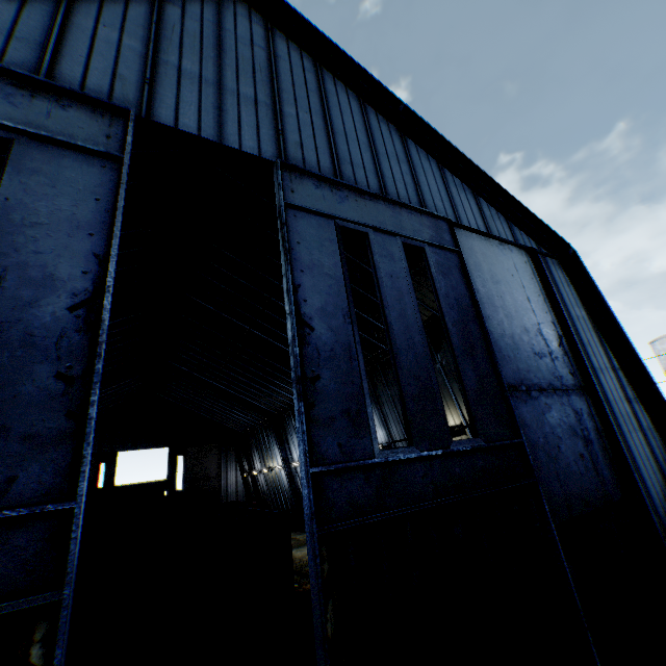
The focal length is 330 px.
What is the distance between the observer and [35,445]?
315 cm

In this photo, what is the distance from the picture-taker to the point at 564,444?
7.36 metres

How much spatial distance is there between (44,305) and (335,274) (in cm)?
397

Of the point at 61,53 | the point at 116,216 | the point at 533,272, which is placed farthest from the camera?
the point at 533,272

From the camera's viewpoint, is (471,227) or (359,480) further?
(471,227)

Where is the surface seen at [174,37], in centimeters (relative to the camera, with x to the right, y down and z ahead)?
(-311, -579, 654)

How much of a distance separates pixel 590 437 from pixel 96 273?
10.4 metres

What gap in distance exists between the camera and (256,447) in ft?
136

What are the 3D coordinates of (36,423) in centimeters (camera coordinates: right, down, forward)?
(-286, 87, 322)

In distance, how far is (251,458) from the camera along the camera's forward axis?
44.0 metres

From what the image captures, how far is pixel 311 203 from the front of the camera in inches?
248

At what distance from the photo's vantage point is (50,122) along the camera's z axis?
448 centimetres

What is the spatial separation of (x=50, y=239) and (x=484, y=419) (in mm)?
7108

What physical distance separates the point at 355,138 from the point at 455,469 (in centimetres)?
770

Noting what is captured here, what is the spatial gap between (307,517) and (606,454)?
26.0 feet

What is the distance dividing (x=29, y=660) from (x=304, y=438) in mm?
2923

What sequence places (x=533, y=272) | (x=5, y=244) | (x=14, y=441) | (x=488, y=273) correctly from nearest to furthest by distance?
(x=14, y=441) < (x=5, y=244) < (x=488, y=273) < (x=533, y=272)

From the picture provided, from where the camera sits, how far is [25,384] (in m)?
3.29

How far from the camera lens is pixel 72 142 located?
444 cm

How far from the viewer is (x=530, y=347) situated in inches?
326

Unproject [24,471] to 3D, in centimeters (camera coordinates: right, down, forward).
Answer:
(-282, 127, 305)

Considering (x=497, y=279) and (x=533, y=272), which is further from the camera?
(x=533, y=272)

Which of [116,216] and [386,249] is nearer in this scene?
[116,216]
